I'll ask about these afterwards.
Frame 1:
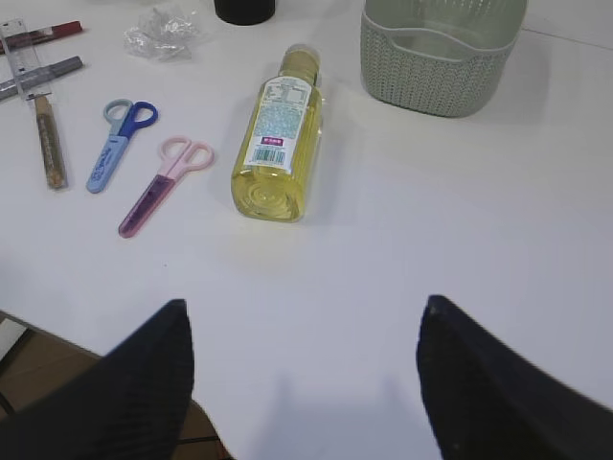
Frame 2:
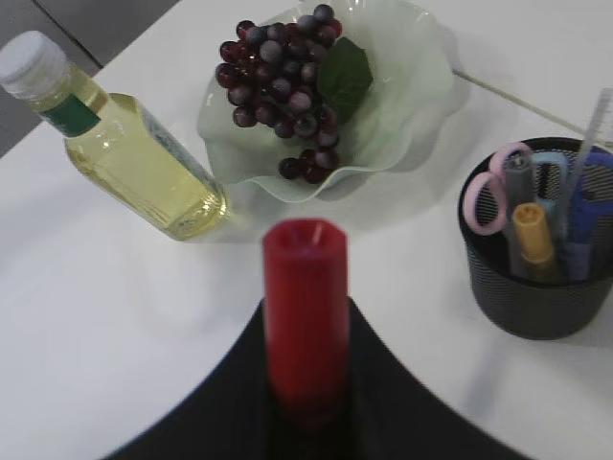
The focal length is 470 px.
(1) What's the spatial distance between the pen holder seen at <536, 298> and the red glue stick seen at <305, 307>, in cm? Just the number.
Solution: 19
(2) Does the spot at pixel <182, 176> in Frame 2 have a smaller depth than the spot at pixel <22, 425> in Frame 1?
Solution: No.
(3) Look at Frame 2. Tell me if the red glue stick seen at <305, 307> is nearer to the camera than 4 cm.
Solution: No.
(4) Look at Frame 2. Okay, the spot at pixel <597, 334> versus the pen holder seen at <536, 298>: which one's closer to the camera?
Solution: pen holder seen at <536, 298>
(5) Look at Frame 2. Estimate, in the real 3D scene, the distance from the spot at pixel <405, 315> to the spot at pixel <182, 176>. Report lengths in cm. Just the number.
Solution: 21
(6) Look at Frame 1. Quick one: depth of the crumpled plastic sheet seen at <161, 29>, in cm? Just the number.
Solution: 59
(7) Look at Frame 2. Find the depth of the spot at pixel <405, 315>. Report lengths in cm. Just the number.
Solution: 33
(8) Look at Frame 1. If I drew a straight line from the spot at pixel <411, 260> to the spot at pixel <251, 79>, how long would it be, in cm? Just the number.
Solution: 28
